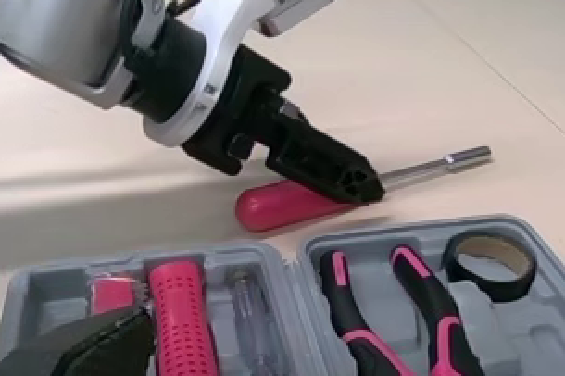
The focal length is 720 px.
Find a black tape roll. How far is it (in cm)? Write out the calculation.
Position in the image: (497, 247)
Edge pixels: (448, 244), (530, 283)
Apparent span = sqrt((530 - 448)^2 + (283 - 244)^2) = 91 px
True span: about 4.3 cm
Distance from the camera = focal length * true span / apparent span = 720 * 4.3 / 91 = 34.0 cm
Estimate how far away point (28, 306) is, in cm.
31.0
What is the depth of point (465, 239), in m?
0.35
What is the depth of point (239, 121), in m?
0.35
